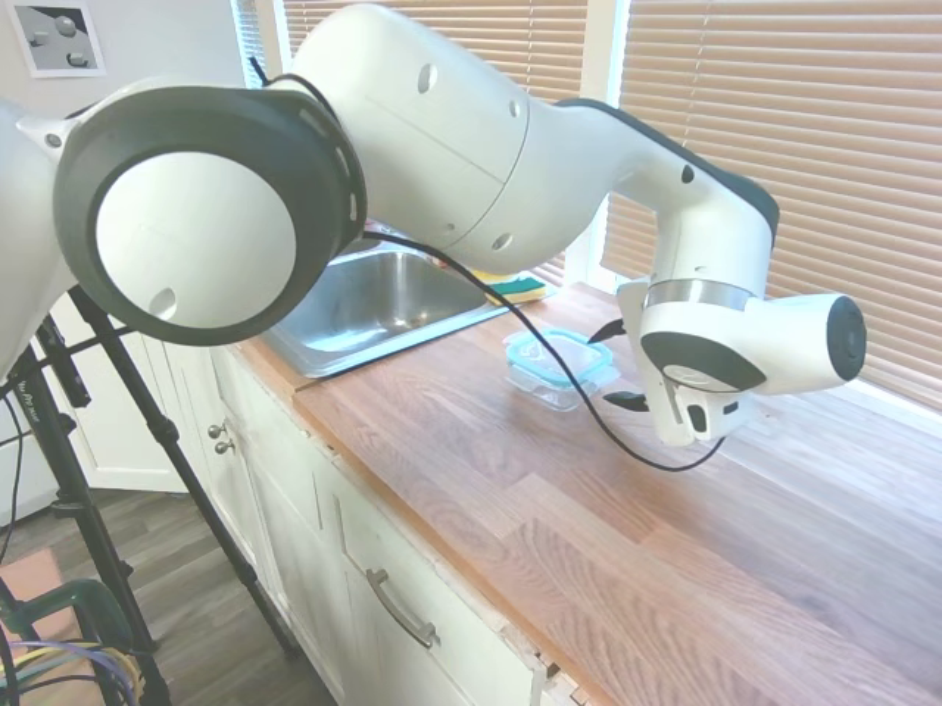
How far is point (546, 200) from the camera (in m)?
0.312
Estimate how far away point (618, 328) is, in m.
0.705
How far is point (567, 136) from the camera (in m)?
0.323
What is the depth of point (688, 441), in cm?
62.0
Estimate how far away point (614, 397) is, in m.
0.747
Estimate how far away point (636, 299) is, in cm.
65.2
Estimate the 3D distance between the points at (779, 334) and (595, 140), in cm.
22.3
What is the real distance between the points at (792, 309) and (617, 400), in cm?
31.3
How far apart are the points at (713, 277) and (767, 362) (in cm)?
8.1
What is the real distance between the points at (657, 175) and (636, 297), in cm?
24.0
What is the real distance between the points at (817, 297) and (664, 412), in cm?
23.1
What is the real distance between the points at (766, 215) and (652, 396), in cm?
25.0
